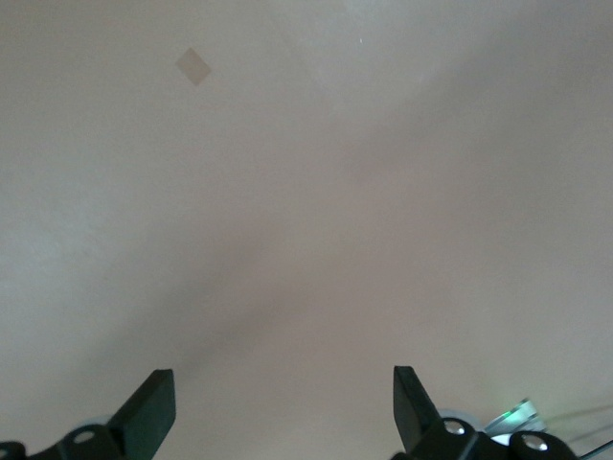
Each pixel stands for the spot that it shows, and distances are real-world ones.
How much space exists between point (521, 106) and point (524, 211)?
0.130 metres

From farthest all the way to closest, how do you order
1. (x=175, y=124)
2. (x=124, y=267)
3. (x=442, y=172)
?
1. (x=442, y=172)
2. (x=124, y=267)
3. (x=175, y=124)

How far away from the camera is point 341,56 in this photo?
1.281ft

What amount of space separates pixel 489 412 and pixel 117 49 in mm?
680

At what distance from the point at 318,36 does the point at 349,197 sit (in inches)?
6.85

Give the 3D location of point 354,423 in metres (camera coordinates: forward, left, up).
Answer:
(0.528, -0.065, -0.270)

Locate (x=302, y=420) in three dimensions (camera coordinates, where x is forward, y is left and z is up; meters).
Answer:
(0.512, 0.010, -0.258)

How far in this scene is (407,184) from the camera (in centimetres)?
44.2

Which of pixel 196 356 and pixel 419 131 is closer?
pixel 419 131

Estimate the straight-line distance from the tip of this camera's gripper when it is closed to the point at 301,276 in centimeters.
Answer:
28.9

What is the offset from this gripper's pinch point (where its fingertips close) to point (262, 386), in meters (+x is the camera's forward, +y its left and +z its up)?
(0.324, 0.051, -0.139)

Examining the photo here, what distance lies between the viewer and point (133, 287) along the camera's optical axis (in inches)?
16.70

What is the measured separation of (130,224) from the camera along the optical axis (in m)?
0.405

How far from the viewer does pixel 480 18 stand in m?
0.402

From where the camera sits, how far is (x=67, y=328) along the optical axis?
16.75 inches

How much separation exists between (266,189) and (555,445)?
0.357 m

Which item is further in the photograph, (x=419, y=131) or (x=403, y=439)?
(x=419, y=131)

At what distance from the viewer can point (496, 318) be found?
517mm

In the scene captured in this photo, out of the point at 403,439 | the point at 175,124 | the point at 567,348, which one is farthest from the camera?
the point at 567,348

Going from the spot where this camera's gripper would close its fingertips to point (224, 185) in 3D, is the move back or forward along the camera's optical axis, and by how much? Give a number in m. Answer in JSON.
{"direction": "forward", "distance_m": 0.245}

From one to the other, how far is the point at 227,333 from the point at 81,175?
240 millimetres

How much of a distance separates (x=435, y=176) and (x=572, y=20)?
228mm

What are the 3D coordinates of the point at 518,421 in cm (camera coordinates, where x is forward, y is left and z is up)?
(57.8, -32.9, -29.4)

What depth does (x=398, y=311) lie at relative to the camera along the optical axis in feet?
1.601

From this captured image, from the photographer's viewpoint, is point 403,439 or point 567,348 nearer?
point 403,439

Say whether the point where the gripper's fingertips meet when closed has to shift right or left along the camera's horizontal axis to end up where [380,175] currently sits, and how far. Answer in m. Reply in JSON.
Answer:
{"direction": "right", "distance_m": 0.093}

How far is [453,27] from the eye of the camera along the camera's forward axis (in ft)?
1.312
